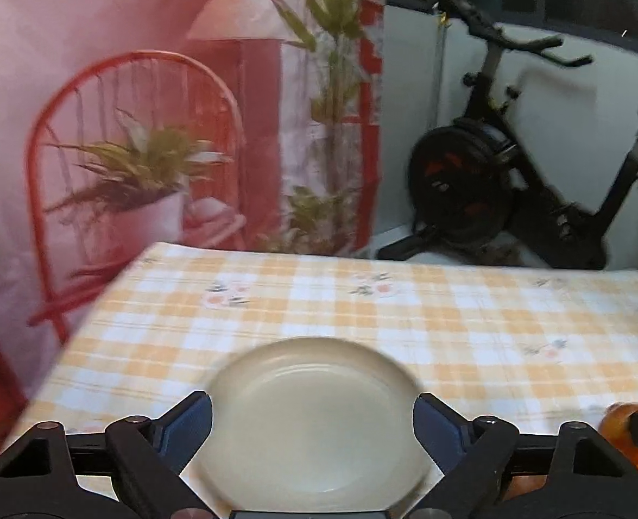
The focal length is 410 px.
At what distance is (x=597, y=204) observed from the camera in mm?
1263

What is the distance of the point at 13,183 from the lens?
0.431 metres

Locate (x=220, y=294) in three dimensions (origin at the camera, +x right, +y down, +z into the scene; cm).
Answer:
(-12.5, 4.3, 50.5)

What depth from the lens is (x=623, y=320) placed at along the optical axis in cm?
46.0

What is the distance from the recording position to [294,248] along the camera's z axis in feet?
3.225

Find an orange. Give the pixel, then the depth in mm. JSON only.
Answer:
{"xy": [617, 421], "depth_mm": 256}

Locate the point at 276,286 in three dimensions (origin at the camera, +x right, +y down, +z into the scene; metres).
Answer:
(-0.055, 0.034, 0.522)

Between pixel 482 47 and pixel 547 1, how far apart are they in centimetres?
38.3

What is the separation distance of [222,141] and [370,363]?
1.701ft

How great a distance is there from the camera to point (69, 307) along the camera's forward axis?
22.12 inches

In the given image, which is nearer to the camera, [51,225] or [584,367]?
[584,367]

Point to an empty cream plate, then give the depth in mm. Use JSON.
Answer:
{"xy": [314, 424], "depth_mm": 324}

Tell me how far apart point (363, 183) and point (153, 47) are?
69.9 cm

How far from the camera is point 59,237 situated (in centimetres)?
51.7

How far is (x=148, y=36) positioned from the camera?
1.696 feet

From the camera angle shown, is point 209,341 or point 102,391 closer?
point 102,391

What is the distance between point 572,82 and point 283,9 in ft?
3.745

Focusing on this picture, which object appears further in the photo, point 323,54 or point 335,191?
point 335,191

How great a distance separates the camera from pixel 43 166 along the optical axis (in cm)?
46.2
